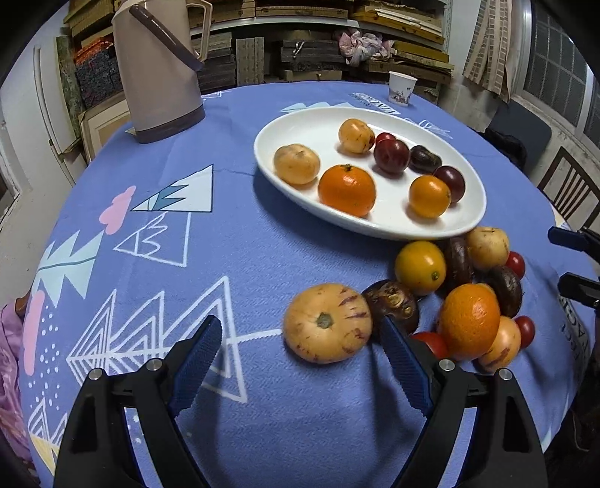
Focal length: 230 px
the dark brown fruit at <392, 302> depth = 5.0 inches
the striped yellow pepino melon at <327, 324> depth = 4.3 inches
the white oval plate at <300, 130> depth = 10.5 inches
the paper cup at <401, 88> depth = 16.1 inches
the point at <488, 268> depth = 5.5 inches
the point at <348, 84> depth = 21.5 inches
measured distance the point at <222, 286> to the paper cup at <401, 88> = 22.7 inches
